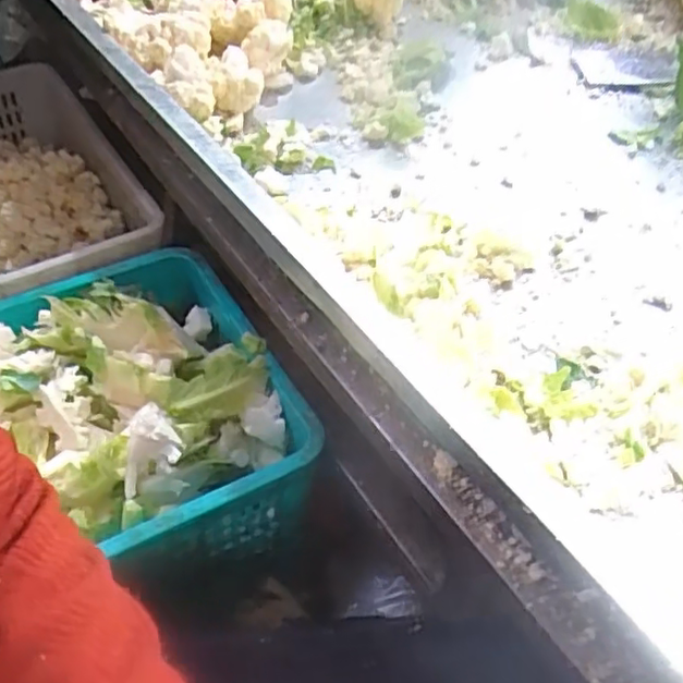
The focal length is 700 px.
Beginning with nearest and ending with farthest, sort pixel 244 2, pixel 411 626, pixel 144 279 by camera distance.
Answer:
pixel 411 626, pixel 144 279, pixel 244 2

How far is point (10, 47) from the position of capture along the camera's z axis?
4.336 feet

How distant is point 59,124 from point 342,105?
524 millimetres

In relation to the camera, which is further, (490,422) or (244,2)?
(244,2)

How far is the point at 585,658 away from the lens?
442 mm

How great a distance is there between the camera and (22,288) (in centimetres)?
80.3

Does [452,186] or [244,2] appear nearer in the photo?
[452,186]

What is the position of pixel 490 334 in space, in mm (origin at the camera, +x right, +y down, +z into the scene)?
(130, -5, 625)

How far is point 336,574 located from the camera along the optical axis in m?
0.77

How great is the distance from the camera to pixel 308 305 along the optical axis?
0.62 meters

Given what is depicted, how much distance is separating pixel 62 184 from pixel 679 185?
83.2 cm

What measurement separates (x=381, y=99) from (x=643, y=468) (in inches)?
21.70

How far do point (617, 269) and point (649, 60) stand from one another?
457 millimetres

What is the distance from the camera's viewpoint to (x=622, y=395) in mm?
594

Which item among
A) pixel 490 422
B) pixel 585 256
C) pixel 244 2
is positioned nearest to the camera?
pixel 490 422

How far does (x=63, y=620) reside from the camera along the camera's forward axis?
0.947ft

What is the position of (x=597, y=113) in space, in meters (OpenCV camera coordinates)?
(0.327, -0.293, 0.937)

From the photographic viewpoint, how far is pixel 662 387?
0.60 meters

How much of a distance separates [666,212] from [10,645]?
0.76 metres

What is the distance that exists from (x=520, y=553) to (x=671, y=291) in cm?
36.0

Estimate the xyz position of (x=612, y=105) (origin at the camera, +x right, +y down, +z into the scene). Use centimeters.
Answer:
(35.3, -31.0, 95.6)

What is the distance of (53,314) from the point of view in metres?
0.76

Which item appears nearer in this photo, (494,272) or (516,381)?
(516,381)
